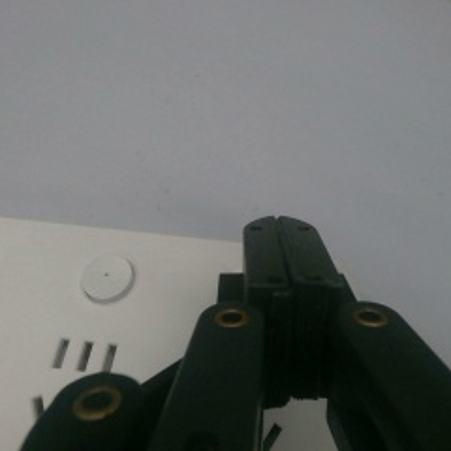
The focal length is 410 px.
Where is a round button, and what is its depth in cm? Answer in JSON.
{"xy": [108, 280], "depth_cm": 11.4}
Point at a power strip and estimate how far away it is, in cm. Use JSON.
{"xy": [6, 320], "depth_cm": 10.8}
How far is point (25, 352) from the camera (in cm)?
10.4
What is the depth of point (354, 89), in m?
0.21
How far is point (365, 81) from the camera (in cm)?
21.8
